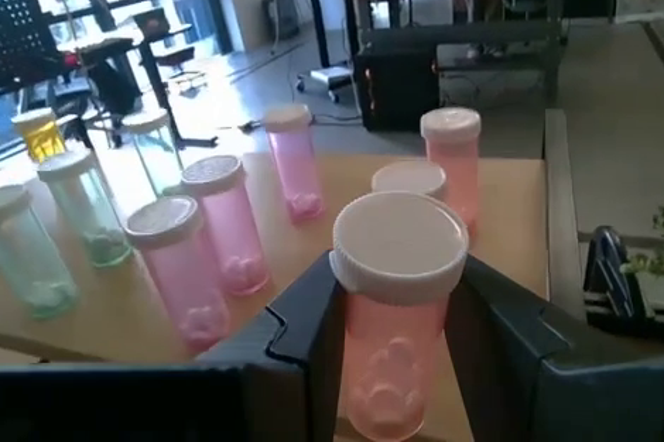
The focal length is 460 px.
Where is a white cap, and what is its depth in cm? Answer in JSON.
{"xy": [399, 235], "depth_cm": 8.9}
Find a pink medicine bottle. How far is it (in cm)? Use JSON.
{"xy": [286, 119], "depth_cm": 24.0}
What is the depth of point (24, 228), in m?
0.207
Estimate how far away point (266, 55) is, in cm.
477.2
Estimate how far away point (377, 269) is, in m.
0.082
